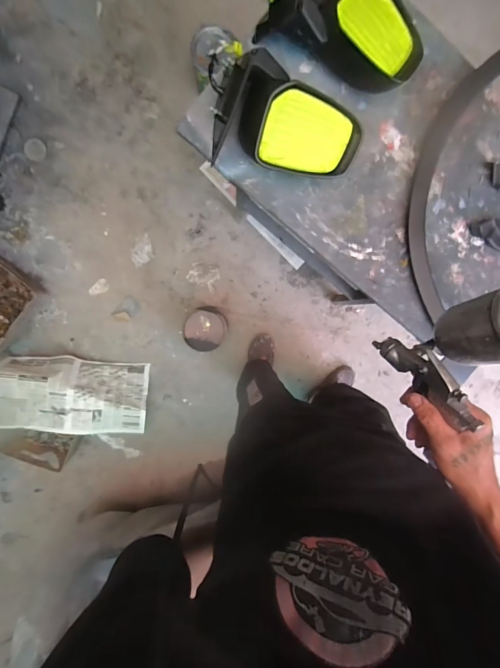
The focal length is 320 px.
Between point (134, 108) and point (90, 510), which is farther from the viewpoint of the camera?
point (90, 510)

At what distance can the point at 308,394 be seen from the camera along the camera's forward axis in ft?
4.57

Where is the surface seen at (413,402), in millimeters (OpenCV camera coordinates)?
(200, 83, 386)

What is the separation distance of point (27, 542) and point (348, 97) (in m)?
1.91

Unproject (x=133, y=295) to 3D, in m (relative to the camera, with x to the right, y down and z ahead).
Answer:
(-0.471, -0.155, 1.282)

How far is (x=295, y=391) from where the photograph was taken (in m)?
1.40

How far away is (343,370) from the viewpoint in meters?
1.38

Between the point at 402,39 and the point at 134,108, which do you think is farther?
the point at 134,108

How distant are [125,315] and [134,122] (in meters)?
0.73

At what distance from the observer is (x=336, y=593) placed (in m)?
0.20

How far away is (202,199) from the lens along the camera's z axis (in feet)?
4.18

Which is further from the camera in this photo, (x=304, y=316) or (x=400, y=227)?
(x=304, y=316)

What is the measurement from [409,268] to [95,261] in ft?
3.70

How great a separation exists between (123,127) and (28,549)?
1.74 metres

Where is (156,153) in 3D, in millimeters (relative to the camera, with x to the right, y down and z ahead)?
(-360, -695, 1219)

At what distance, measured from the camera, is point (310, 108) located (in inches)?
23.70

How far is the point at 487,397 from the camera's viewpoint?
4.745 ft

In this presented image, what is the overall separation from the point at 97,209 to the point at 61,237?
0.18 meters

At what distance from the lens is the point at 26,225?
121.0 cm

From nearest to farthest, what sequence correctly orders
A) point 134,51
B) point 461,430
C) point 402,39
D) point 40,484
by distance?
point 461,430 → point 402,39 → point 134,51 → point 40,484

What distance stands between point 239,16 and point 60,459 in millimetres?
1934

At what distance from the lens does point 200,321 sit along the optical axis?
1135 millimetres

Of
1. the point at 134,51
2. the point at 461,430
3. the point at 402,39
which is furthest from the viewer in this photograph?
the point at 134,51
